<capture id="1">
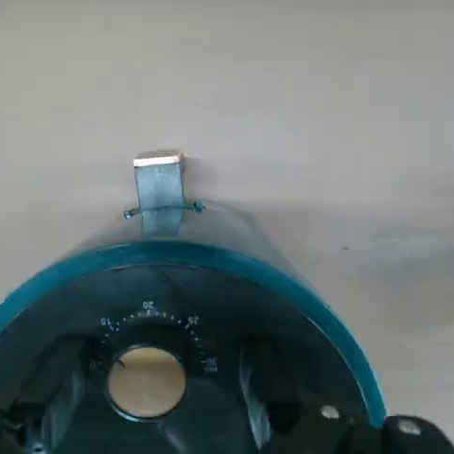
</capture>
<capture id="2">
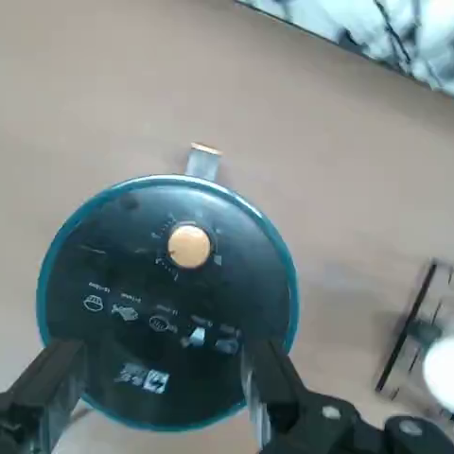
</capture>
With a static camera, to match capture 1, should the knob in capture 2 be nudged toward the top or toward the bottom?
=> toward the bottom
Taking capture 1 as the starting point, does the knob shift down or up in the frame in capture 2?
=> up
